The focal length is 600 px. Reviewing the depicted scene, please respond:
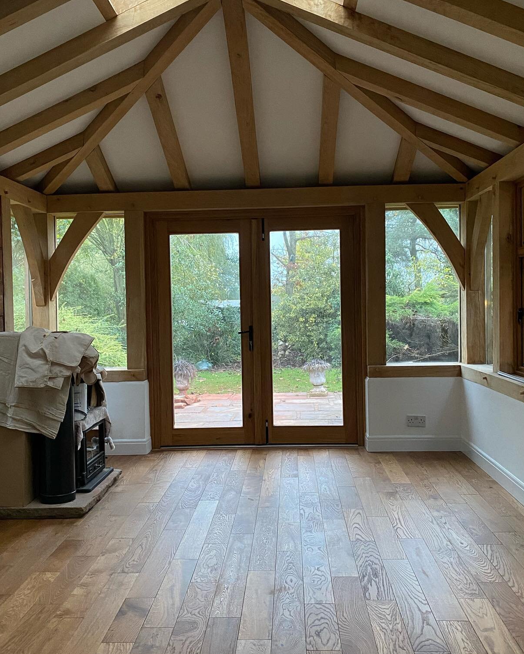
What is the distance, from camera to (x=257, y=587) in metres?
3.02

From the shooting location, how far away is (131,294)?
18.6 feet

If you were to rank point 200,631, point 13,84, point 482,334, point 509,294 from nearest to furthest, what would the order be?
point 200,631 → point 13,84 → point 509,294 → point 482,334

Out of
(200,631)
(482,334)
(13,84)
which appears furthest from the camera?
(482,334)

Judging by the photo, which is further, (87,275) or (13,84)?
(87,275)

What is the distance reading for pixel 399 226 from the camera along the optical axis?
5680mm

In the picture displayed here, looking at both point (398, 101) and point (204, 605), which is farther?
point (398, 101)

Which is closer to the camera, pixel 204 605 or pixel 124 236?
pixel 204 605

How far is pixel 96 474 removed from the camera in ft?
15.2

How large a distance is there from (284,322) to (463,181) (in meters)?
2.09

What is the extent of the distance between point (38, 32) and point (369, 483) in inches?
149

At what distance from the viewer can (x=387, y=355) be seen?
5.69 metres

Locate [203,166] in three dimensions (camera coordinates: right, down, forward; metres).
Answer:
(-0.54, -1.49, 5.54)

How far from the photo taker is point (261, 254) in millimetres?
5777

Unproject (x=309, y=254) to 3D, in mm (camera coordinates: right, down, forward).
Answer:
(459, -697, 5773)

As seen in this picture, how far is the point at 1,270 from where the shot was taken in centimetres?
472

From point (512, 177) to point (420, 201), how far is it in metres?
1.09

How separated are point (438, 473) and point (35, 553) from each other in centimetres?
305

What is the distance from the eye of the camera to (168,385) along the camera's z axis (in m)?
5.89

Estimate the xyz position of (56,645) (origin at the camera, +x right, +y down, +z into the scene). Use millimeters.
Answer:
(-848, 1315, 2533)

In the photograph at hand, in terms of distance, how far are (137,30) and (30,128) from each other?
117cm

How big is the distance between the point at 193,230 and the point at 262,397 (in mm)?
1746

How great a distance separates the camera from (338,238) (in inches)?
227
